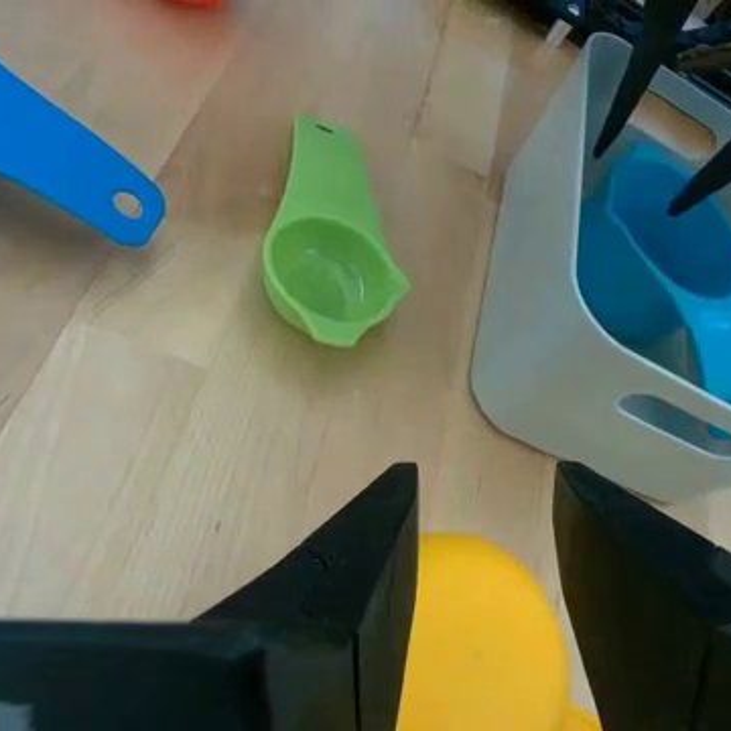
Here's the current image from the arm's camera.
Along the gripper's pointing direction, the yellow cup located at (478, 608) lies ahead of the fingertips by 6 centimeters.
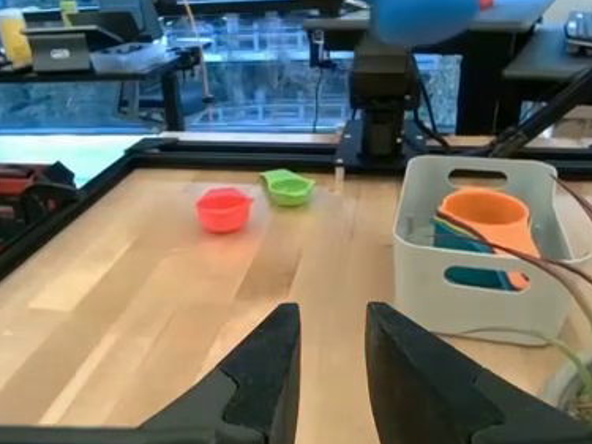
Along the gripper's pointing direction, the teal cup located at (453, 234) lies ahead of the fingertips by 32 centimeters.
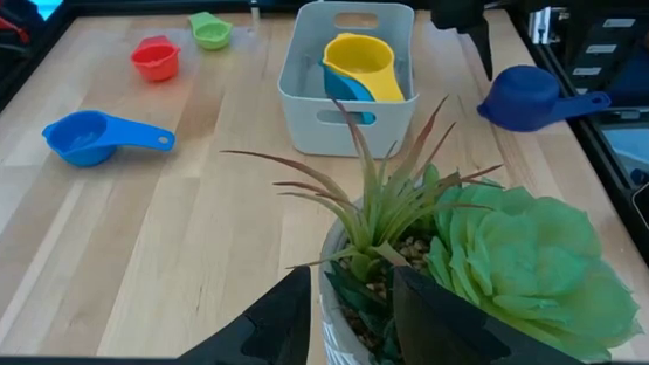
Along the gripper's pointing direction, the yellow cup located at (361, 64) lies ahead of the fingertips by 38 centimeters.
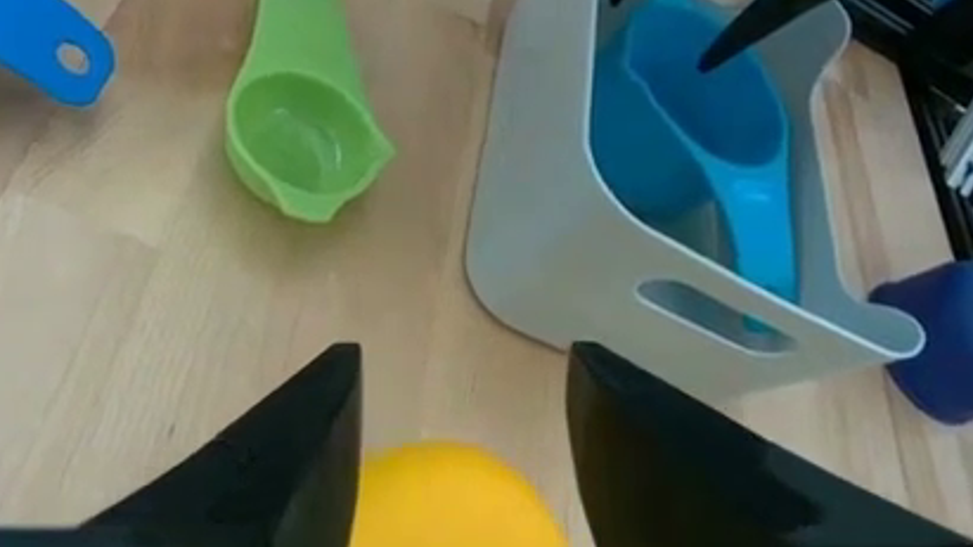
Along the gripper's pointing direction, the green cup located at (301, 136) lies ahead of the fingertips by 17 centimeters.
